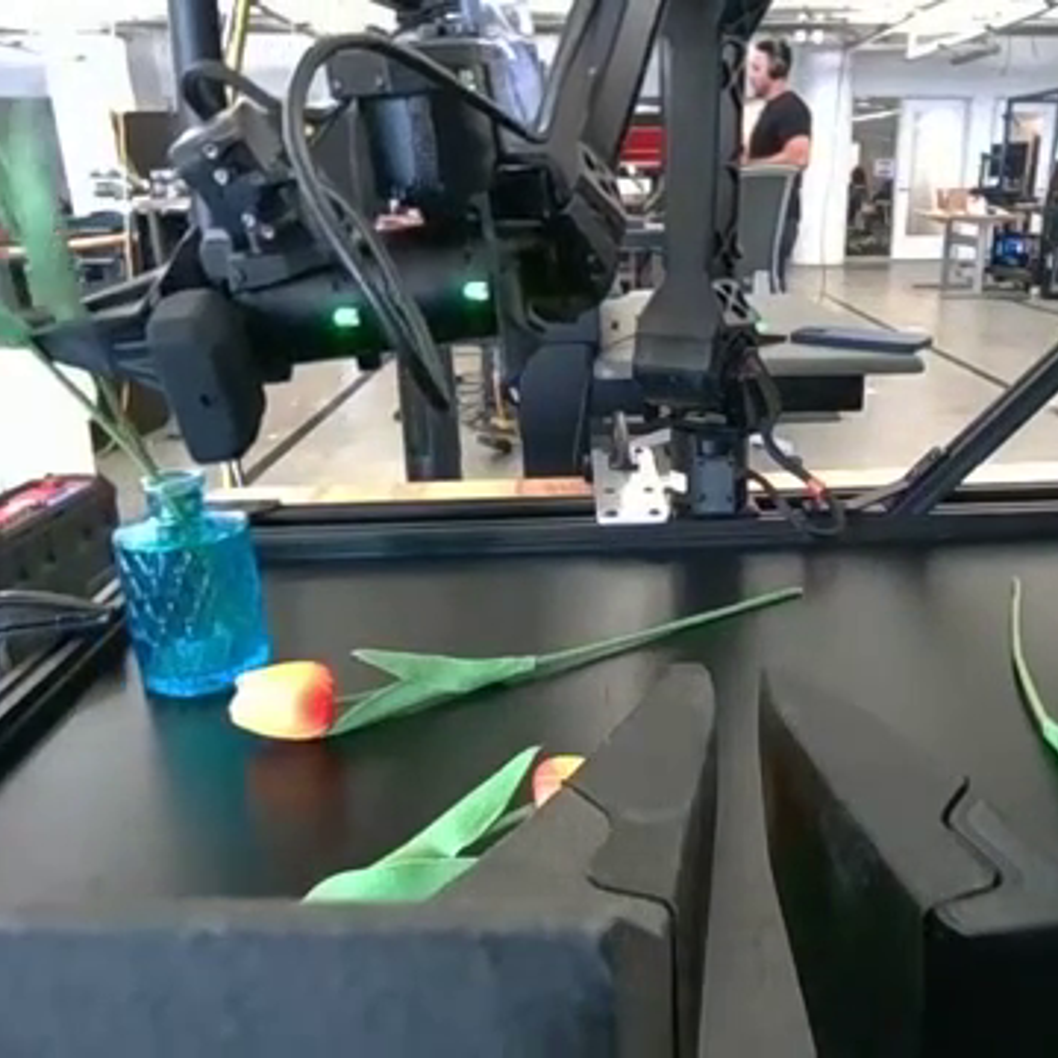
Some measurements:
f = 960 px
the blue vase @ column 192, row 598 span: 11.4 centimeters
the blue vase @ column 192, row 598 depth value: 46.1 centimeters
